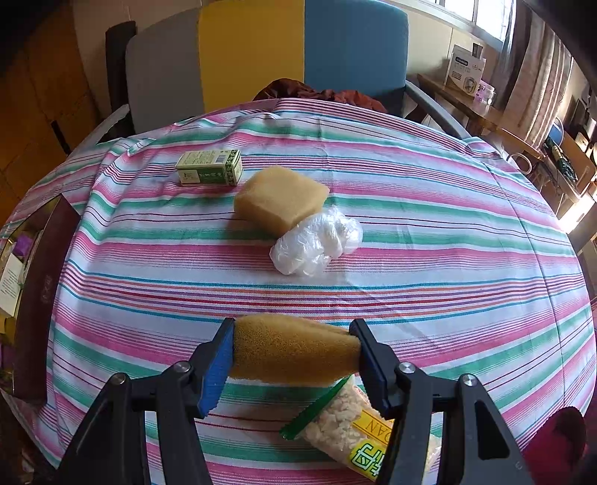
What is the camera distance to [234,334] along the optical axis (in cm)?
10.6

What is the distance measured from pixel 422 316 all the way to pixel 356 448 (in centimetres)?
11.6

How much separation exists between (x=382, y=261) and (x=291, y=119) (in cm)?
23.0

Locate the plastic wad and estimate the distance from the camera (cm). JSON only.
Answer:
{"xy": [317, 243], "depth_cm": 16.4}

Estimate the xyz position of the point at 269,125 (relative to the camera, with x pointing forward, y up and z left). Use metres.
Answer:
(0.280, 0.189, 0.034)

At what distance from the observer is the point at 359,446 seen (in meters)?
0.094

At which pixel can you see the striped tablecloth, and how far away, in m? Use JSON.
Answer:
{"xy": [429, 231], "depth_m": 0.210}

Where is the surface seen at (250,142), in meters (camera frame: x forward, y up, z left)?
(0.277, 0.159, 0.058)

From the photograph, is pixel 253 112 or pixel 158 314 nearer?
pixel 158 314

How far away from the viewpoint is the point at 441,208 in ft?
0.751

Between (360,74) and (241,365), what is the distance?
87.0 cm

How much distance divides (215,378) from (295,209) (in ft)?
0.451

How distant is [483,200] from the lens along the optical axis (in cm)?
24.2

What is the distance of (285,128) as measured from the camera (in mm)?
280

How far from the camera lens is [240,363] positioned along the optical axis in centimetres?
10.4

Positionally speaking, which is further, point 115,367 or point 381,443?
point 115,367

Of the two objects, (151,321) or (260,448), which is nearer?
(260,448)

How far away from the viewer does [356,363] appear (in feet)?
0.315

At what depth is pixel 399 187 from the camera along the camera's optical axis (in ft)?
0.798

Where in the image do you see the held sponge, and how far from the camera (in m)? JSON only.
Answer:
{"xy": [295, 349], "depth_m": 0.102}

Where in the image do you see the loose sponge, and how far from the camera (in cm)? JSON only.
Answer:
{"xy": [280, 200], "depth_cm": 18.3}

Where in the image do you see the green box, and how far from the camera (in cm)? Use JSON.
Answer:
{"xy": [210, 167], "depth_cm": 21.6}
